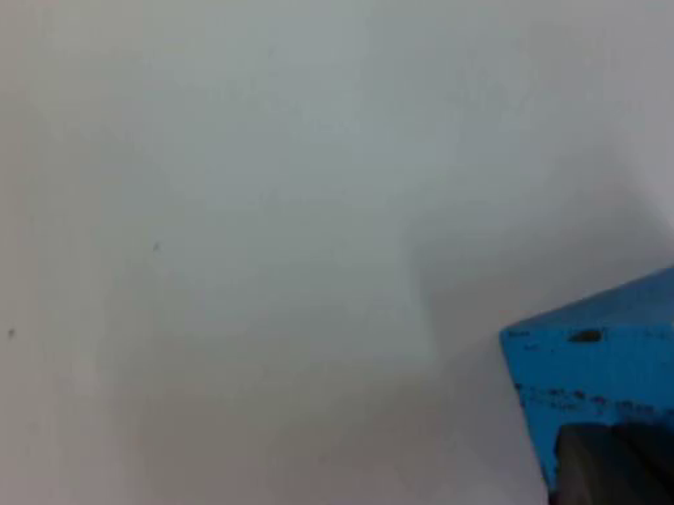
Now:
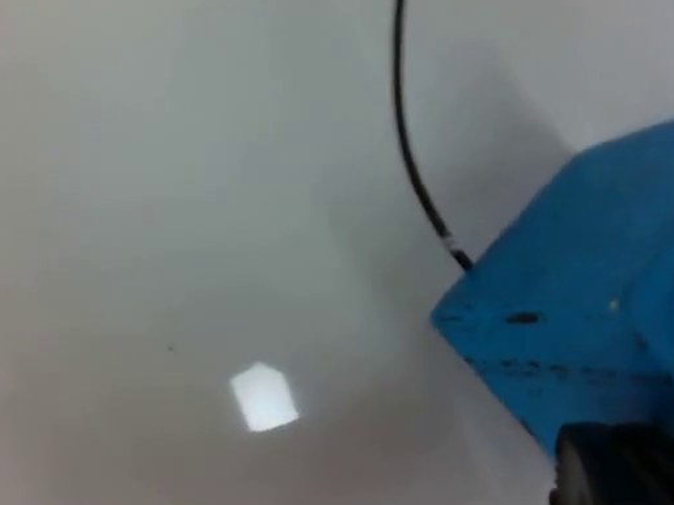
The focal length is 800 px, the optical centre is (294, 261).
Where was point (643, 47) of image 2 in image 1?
out of view
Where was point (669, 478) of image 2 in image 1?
on the gripper
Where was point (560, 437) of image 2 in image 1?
on the gripper
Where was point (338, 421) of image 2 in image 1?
out of view
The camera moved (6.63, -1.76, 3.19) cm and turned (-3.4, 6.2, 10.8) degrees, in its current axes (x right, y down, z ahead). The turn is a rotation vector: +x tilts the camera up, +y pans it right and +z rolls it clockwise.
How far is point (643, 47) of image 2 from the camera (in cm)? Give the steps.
Match in image 1: out of view, so can't triangulate
Depth by eye ≈ 17.9 cm
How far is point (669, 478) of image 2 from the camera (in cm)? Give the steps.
Match in image 1: it moves with the camera, so can't triangulate
Depth by eye ≈ 9.9 cm
